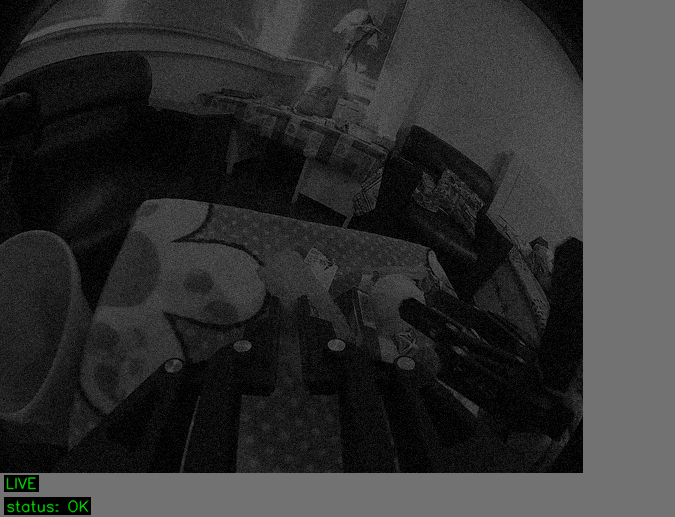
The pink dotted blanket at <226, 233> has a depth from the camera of 28.0 centimeters.
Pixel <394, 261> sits 34.2 centimeters from the camera.
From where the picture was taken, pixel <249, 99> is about 126.3 centimeters away.
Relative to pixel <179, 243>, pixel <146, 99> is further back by 48.7 centimeters.
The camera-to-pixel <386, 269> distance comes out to 26.0 centimeters.
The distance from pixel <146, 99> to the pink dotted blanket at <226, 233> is 100.2 centimeters.
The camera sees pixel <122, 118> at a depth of 62.9 centimeters.
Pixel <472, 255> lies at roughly 95.9 centimeters from the camera.
